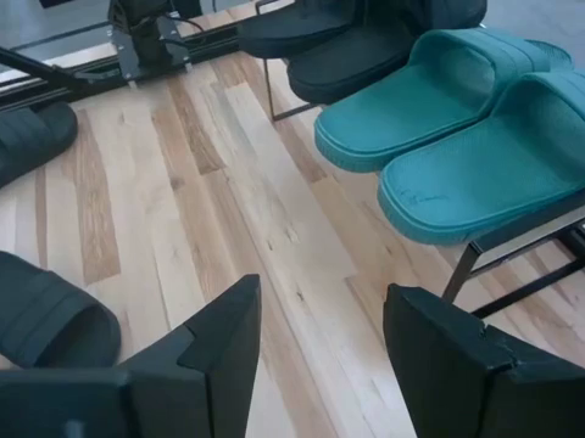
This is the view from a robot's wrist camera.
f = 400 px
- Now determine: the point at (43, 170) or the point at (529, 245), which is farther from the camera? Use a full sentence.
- Comparing how far the point at (43, 170) and the point at (529, 245) are from the camera, the farther is the point at (43, 170).
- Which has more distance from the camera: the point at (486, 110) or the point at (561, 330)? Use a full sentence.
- Between the point at (561, 330) and the point at (486, 110), the object deeper in the scene is the point at (561, 330).
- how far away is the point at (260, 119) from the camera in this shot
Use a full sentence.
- From the viewpoint of this photo, the point at (260, 119) is 63.9 centimeters away.
